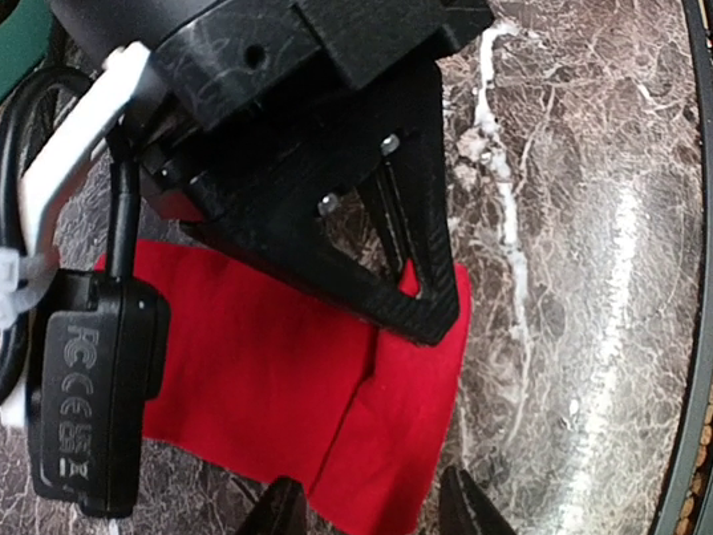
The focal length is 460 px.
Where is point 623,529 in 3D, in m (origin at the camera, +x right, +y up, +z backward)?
(0.091, -0.091, -0.121)

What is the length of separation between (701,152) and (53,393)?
223 millimetres

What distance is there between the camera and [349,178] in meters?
0.093

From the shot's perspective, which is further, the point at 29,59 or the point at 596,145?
the point at 29,59

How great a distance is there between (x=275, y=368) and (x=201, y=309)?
39 millimetres

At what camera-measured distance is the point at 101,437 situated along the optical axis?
73mm

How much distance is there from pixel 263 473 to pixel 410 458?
5.4 centimetres

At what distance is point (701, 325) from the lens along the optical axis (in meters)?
0.132

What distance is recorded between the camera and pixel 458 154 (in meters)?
0.170

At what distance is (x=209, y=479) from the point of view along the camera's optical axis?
158mm

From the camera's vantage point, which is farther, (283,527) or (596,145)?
(596,145)

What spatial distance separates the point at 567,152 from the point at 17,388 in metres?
0.184

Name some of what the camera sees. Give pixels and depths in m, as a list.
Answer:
- socks (387, 450): 0.133 m

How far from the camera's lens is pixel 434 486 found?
0.141 m

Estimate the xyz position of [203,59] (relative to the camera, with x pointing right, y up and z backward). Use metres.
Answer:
(-0.018, 0.024, -0.048)

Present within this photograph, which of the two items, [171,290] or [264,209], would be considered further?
[171,290]

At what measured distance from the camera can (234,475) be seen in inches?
6.17

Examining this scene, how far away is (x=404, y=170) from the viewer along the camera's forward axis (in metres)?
0.113
